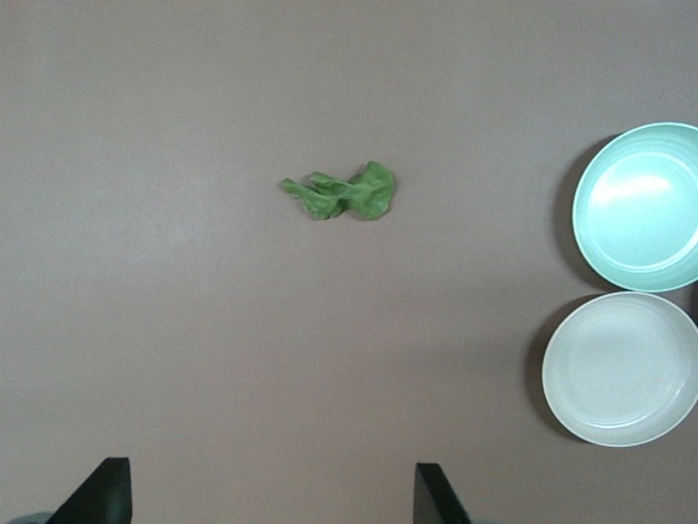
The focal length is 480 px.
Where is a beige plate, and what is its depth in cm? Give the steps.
Location: (621, 369)
Endpoints: (619, 293), (619, 447)
Span in pixels = 447 − 293 = 154 px
Real span ≈ 19.7 cm
Depth = focal length × real span / span in pixels = 480 × 19.7 / 154 = 61.4 cm
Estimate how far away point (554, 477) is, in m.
0.638
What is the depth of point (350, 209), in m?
0.605
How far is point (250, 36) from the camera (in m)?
0.585
